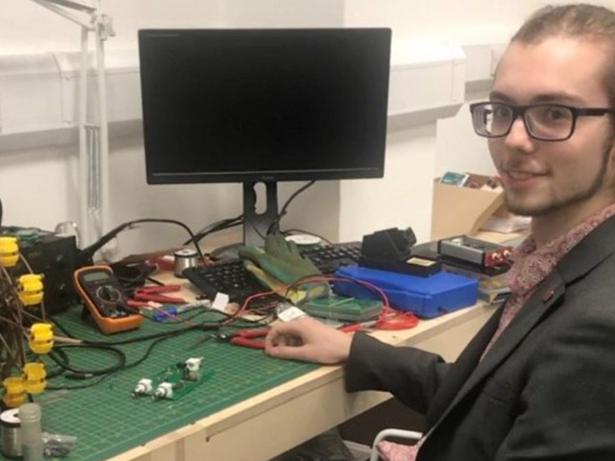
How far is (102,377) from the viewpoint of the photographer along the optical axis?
57.2 inches

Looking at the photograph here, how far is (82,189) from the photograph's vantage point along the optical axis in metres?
2.05

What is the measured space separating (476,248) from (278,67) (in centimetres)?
61

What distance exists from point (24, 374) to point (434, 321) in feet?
2.72

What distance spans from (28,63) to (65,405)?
860 millimetres

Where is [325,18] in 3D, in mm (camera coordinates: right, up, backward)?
(45, 530, -2230)

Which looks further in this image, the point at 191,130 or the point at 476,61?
the point at 476,61

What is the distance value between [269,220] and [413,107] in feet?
1.87

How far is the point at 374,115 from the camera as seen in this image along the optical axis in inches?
82.8

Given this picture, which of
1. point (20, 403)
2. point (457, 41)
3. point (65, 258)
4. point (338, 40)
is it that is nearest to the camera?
point (20, 403)

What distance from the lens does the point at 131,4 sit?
216cm

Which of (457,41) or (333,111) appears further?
(457,41)

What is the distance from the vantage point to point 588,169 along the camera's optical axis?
1.26 metres

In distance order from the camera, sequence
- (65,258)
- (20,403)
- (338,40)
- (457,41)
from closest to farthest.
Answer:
(20,403)
(65,258)
(338,40)
(457,41)

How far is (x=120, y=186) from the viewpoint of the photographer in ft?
7.16

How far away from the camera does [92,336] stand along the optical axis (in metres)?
1.64

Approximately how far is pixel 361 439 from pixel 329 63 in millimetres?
1023

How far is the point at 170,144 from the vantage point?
1.99 m

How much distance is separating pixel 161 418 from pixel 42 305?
295 millimetres

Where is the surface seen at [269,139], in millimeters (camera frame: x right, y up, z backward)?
(-86, 209, -2049)

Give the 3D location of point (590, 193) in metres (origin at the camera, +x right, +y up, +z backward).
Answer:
(0.41, 0.05, -1.28)

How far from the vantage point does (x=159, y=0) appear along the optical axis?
87.7 inches

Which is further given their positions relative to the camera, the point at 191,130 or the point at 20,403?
the point at 191,130
